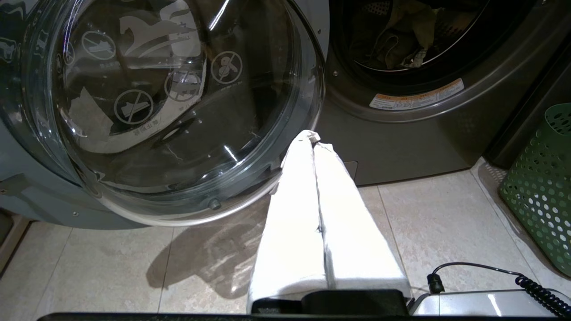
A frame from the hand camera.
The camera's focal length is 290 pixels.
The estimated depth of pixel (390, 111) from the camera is 75.0 cm.
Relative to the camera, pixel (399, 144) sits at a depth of 82.0 cm.
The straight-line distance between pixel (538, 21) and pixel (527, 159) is 33.9 cm.
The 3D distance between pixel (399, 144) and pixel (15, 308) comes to 114.1 cm.
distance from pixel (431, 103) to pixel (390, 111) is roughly 10.7 cm
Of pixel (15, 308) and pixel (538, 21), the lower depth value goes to pixel (538, 21).
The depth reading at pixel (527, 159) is 76.2 cm.
